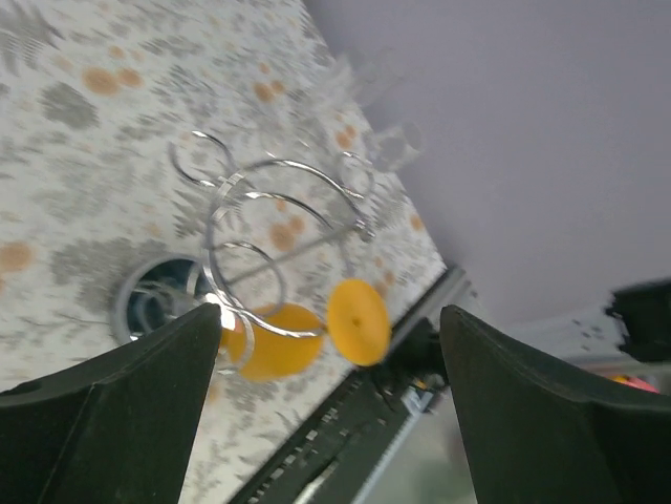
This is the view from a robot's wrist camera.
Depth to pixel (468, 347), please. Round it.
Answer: 12 centimeters
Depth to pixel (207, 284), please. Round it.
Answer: 52 centimeters
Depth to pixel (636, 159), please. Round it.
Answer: 68 centimeters
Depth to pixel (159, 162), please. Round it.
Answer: 54 centimeters
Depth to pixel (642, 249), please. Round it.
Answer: 73 centimeters
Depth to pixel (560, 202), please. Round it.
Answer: 78 centimeters
